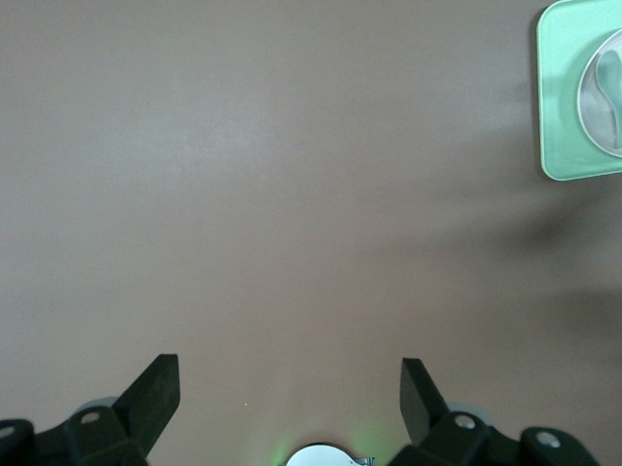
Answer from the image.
Please give distance of the surface at <47, 249> from the surface at <31, 316>.
About 0.138m.

Is the surface at <445, 438> farther from the camera than the surface at <80, 25>, or is it the other way around?
It's the surface at <80, 25>.

What's the depth of the surface at <47, 249> in this frame?
0.668m from the camera.

Work out how far the surface at <201, 269> is from the camera's viewpoint.
Estimated at 0.665m.

Please tell me the depth of the surface at <598, 106> as seen from the camera.
Looks like 0.575m.

Has the surface at <94, 69> got more than 0.2m of space between it and the camera? (Y/N)
Y

